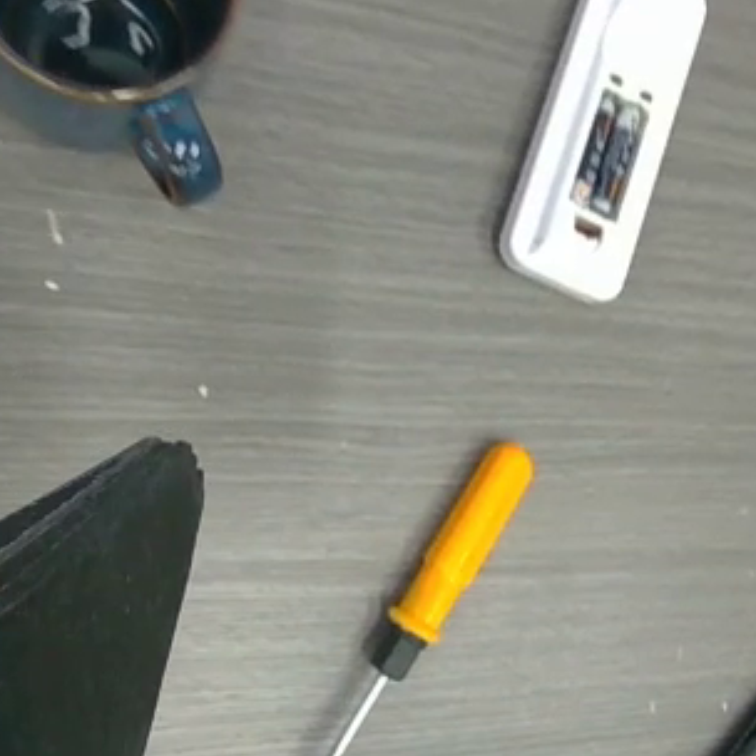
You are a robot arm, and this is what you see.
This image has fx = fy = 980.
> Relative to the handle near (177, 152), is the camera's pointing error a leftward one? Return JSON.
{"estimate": "no"}
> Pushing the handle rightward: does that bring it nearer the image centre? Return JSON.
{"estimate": "yes"}
